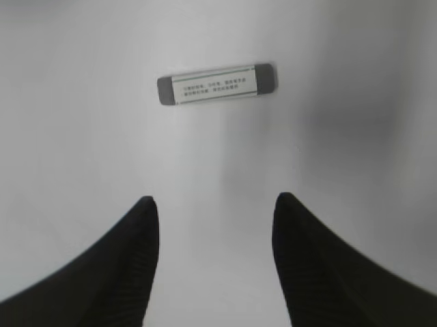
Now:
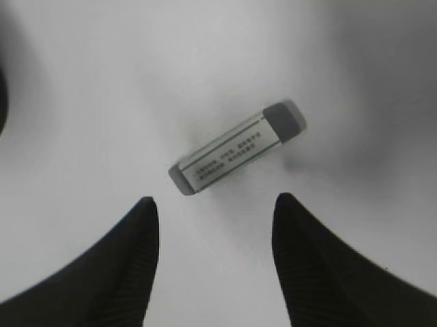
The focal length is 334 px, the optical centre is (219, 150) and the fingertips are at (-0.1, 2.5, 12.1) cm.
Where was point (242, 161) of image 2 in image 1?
[223, 95]
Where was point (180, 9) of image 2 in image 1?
out of view
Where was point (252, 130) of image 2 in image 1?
[240, 74]
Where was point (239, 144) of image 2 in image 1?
[226, 81]
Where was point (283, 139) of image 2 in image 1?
[260, 91]
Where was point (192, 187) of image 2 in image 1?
[174, 99]
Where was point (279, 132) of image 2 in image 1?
[259, 85]
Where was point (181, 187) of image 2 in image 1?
[164, 95]
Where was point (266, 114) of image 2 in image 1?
[256, 67]
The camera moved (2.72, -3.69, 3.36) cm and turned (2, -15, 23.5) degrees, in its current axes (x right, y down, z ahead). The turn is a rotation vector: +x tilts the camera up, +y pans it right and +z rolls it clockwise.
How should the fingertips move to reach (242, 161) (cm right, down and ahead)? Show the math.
Same point in image 1: (223, 95)
Lens distortion: small
Corrected for the turn = (223, 95) rotated by (-2, 15, -23.5) degrees = (289, 90)
Shift in y = 90 - 161 = -71 px
Pixels from centre = 90 - 150 = -60 px
Depth = (focal length · move down - pixels from centre · move ahead) / shift = (334 · (-3.69) - (-60) · 3.36) / (-71) = (-1232.46 - (-201.6)) / (-71) = -1030.86 / (-71) = 14.5 cm
Right of the camera = (x - centre x) · depth / focal length = (242 - 219) · 14.5 / 334 = 1.0 cm
Down from the camera = (y - centre y) · depth / focal length = (161 - 150) · 14.5 / 334 = 0.5 cm
From the fingertips = (right, down, depth) - fingertips = (1.0, 0.5, 14.5) - (-0.1, 2.5, 12.1) = (1.1, -2.0, 2.4) cm
If I closed now, would that point be between the fingertips? no
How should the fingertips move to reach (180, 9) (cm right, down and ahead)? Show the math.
Same point in image 1: out of view, so can't triangulate
Depth by eye ≈ 14.0 cm
Right of the camera = (x - centre x) · depth / focal length = (180 - 219) · 14.0 / 334 = -1.6 cm
Down from the camera = (y - centre y) · depth / focal length = (9 - 150) · 14.0 / 334 = -5.9 cm
From the fingertips = (right, down, depth) - fingertips = (-1.6, -5.9, 14.0) - (-0.1, 2.5, 12.1) = (-1.5, -8.4, 1.9) cm
If I closed now, would that point be between the fingertips? no
